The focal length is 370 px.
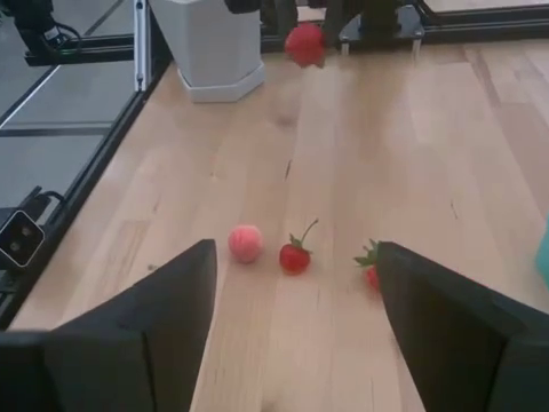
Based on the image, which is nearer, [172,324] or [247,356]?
[172,324]

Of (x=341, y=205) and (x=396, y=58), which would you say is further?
(x=396, y=58)

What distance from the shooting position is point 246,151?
45.5 cm

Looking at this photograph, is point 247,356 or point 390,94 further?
point 390,94

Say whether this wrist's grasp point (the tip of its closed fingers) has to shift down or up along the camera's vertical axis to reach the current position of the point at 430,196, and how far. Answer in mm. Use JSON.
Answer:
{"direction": "up", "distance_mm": 28}

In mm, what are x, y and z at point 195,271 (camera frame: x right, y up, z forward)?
(-18, -15, 86)

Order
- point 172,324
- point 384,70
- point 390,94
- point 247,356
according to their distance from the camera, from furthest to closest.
point 384,70, point 390,94, point 247,356, point 172,324

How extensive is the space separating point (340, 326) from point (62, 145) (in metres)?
2.191

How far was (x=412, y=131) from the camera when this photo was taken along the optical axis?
447 mm

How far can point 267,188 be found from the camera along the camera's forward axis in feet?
1.337

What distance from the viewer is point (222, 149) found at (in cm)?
46.4

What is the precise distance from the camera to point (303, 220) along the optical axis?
37.2cm

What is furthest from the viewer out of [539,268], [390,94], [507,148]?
[390,94]

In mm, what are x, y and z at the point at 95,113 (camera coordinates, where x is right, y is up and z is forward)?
(-1106, 569, 2247)

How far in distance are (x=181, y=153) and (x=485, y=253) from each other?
1.146 ft

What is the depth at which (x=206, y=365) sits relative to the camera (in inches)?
11.12

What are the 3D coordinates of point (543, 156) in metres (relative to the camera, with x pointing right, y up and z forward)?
(0.285, 0.053, 0.396)

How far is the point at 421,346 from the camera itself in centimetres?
8.3

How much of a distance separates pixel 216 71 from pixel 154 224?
9.48 inches

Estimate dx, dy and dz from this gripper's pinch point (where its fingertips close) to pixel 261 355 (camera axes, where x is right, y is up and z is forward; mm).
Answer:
(-18, -96, 175)

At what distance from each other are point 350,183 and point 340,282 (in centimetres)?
12.2

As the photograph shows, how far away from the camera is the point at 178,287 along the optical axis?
77 mm

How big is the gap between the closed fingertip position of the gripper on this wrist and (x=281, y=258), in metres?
0.222

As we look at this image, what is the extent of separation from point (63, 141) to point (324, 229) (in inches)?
84.78

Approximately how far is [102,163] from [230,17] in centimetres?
24.6

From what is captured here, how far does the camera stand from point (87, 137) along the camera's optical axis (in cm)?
206.6

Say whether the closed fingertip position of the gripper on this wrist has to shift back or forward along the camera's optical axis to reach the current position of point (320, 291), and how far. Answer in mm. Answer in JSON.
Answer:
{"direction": "forward", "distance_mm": 207}
